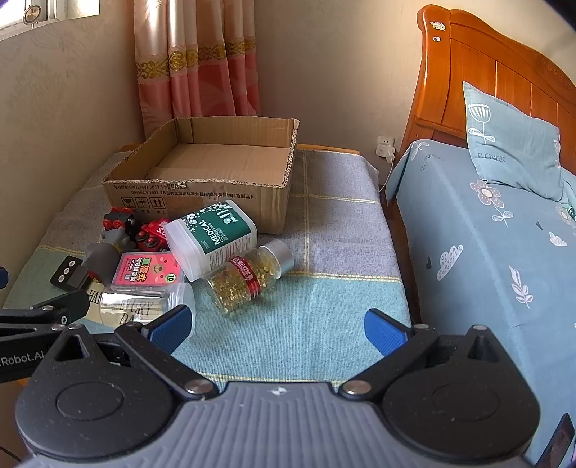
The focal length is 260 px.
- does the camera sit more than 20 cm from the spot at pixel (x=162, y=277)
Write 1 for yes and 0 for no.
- 1
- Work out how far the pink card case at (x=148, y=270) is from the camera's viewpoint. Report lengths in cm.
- Around 27.9 cm.
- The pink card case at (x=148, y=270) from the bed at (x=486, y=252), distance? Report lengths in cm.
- Around 69.1 cm.
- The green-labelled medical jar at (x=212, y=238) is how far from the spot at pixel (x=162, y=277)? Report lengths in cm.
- Around 7.6 cm.
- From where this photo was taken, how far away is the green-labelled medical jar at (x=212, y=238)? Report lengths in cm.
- Around 26.1 cm.
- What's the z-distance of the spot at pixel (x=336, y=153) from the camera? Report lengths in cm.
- Around 52.8 cm.
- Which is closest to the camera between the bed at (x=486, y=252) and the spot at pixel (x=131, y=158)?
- The spot at pixel (x=131, y=158).
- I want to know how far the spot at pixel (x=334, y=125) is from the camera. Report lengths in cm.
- Around 114.9 cm.
